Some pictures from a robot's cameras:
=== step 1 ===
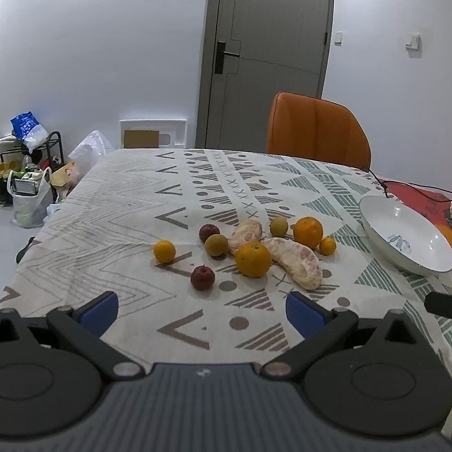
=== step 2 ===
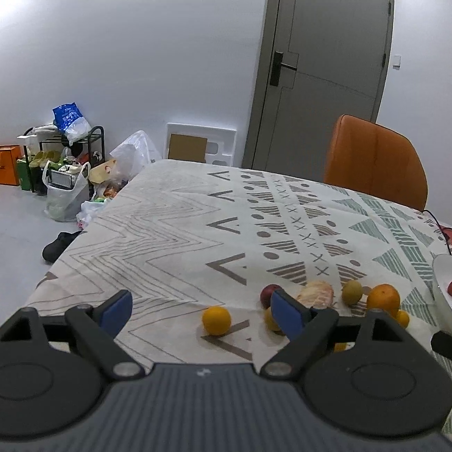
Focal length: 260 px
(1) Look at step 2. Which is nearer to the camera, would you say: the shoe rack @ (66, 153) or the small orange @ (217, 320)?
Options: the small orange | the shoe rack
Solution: the small orange
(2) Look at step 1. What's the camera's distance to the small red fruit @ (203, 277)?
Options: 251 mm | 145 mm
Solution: 251 mm
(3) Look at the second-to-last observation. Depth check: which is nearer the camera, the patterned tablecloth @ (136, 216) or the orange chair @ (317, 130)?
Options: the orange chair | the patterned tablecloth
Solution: the patterned tablecloth
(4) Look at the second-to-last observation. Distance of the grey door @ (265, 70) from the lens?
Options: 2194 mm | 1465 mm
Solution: 1465 mm
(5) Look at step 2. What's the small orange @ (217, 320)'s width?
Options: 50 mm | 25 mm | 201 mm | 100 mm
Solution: 25 mm
